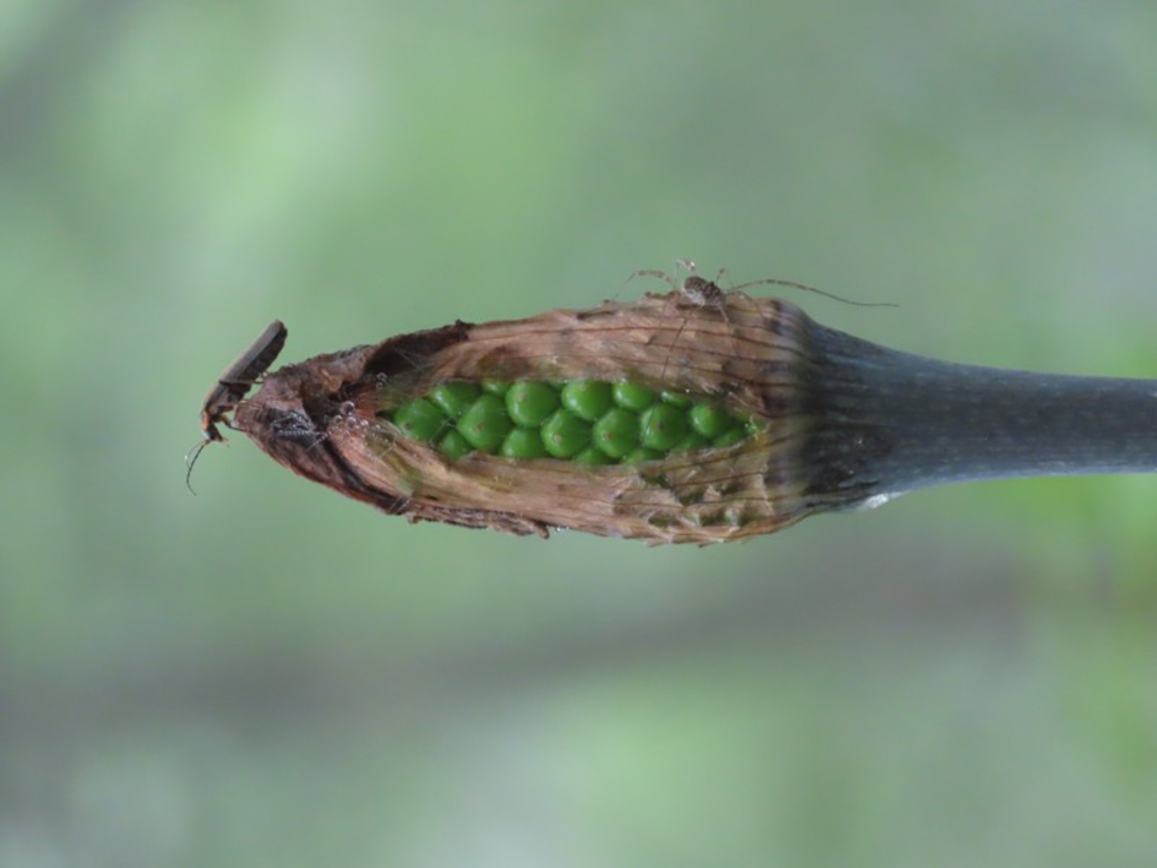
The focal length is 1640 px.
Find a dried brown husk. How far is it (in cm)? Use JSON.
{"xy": [551, 488], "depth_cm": 14.0}
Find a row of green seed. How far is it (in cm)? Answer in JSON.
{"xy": [567, 421], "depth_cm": 13.9}
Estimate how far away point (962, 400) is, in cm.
14.8
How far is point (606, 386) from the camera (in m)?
0.14
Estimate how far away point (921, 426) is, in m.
0.15
